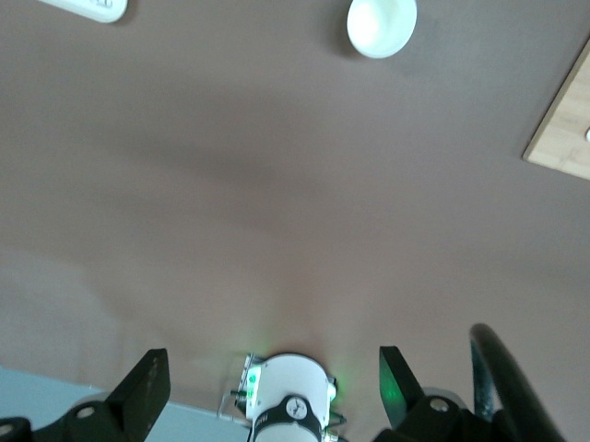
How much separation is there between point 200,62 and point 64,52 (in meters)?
0.198

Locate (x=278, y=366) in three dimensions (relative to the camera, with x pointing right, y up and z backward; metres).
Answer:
(-0.036, -0.285, -0.699)

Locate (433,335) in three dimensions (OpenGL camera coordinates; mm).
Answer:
(258, -215, -672)

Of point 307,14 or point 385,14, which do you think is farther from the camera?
point 307,14

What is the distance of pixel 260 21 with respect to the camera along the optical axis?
475mm

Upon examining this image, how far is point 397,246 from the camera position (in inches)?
23.63

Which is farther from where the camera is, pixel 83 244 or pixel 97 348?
pixel 97 348

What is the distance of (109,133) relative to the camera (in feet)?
1.806

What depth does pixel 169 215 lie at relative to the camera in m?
0.602

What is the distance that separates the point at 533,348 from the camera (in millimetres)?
670

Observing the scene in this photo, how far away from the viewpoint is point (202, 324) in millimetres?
696

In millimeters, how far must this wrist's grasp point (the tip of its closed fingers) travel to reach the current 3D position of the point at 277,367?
581

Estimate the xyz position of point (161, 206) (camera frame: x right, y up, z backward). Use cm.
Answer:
(-22.7, 2.6, -59.7)

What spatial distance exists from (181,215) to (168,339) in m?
0.283

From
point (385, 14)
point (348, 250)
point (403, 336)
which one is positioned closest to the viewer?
point (385, 14)

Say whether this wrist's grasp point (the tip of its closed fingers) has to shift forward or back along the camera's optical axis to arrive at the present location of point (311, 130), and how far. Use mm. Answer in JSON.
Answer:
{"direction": "forward", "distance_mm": 366}

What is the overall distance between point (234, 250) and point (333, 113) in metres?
0.282

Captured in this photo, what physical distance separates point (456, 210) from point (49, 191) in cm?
67.5

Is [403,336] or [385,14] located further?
[403,336]

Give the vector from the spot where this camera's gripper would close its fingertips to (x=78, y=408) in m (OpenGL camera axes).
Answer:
(-0.054, 0.005, 0.059)

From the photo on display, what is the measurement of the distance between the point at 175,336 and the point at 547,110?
744 millimetres

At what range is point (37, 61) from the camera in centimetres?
51.3

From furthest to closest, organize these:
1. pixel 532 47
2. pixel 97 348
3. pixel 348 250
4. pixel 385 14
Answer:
pixel 97 348, pixel 348 250, pixel 532 47, pixel 385 14

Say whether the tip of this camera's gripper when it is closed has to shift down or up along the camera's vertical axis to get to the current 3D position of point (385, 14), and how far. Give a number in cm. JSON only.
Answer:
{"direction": "up", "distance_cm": 30.7}

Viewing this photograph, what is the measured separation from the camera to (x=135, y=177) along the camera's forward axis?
22.74 inches

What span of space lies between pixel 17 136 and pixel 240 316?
18.74 inches

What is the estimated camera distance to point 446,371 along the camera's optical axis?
2.320 ft
